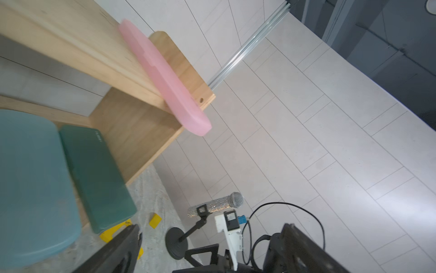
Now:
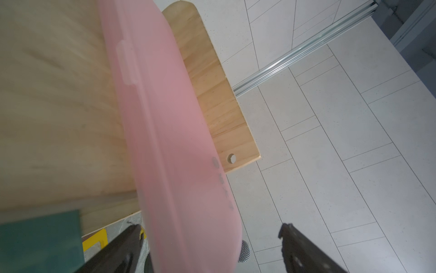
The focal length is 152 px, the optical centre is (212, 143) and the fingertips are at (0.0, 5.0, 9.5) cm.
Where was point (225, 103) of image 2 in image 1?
[194, 76]
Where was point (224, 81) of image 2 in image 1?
[191, 66]
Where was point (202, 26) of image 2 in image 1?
[172, 42]
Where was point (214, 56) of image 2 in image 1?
[182, 56]
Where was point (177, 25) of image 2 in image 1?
[158, 44]
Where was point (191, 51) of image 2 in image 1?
[169, 56]
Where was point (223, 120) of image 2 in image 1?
[193, 83]
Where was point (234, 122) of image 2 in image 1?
[198, 83]
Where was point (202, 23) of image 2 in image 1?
[172, 40]
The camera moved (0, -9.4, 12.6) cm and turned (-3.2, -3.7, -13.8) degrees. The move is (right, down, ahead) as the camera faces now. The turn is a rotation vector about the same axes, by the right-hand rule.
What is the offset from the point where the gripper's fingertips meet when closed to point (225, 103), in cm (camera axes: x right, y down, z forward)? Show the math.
Match in image 1: (194, 76)
Lens distortion: small, but non-square pixels can throw off triangulation
Estimated depth ≈ 13.6 cm
Right of the camera ≈ 1.2 cm
Down from the camera ≈ -3.3 cm
From the fingertips = (right, down, depth) - fingertips = (1.2, -3.3, 13.6) - (0.0, 5.0, 9.5) = (1.2, -8.3, 4.1) cm
Between the fingers? no
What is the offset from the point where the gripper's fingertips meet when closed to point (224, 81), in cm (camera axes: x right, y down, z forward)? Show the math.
Match in image 1: (191, 66)
Lens distortion: small, but non-square pixels can throw off triangulation
Estimated depth ≈ 14.0 cm
Right of the camera ≈ 1.1 cm
Down from the camera ≈ -5.3 cm
From the fingertips = (right, down, depth) - fingertips = (1.1, -5.3, 14.0) - (0.0, 5.0, 9.5) = (1.1, -10.3, 4.5) cm
Between the fingers? no
